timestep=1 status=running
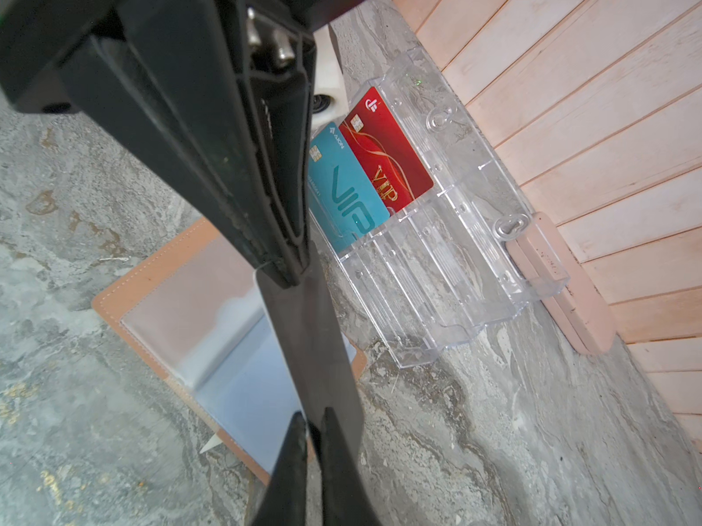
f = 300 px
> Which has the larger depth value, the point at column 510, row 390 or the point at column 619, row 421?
The point at column 619, row 421.
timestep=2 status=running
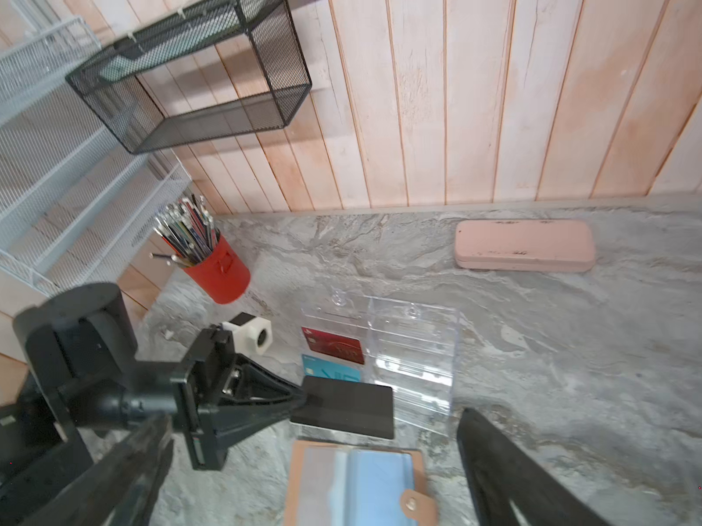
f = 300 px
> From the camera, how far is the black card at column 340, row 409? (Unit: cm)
25.1 centimetres.
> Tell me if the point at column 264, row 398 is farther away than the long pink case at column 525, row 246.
No.
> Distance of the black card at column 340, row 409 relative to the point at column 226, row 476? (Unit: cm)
26.0 centimetres.
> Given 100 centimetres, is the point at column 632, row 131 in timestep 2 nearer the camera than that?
Yes.
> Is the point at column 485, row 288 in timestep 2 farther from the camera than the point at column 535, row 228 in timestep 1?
Yes.
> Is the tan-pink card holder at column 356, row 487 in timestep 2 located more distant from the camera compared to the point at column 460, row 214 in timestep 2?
No.
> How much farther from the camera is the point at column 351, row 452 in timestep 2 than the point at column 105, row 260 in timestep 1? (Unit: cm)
20.1 centimetres.
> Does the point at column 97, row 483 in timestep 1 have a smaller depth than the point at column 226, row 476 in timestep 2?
Yes.
